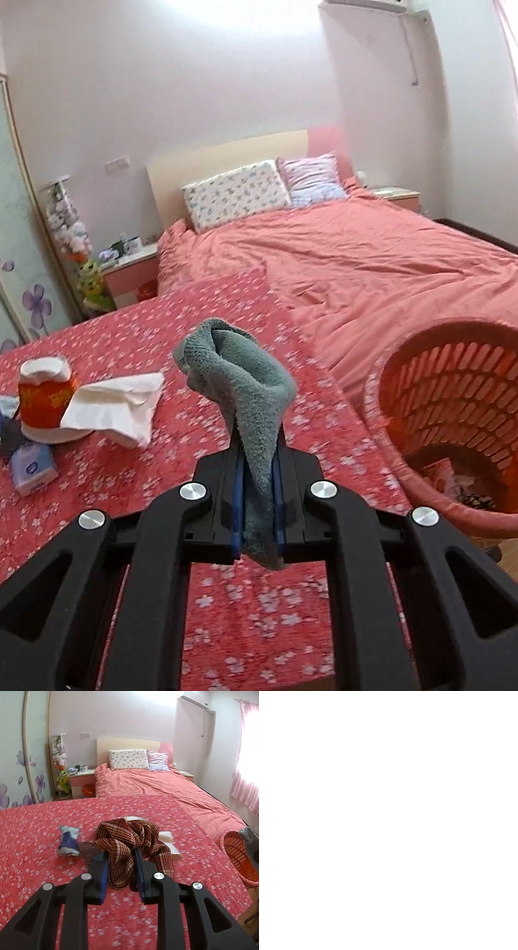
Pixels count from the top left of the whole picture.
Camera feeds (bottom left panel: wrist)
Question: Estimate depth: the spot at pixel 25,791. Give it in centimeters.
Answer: ~109.1 cm.

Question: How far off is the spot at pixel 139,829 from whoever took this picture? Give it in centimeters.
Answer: ~13.1 cm.

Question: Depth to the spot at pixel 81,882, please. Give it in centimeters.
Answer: ~6.7 cm.

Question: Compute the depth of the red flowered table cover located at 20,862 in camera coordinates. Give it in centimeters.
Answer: ~21.9 cm.

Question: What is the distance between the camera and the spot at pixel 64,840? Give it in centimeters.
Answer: ~25.9 cm.

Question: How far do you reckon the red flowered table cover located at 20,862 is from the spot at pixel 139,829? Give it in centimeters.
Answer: ~31.1 cm.

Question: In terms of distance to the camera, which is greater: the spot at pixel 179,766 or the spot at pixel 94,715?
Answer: The spot at pixel 179,766.

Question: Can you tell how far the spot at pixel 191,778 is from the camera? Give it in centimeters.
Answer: ~231.8 cm.

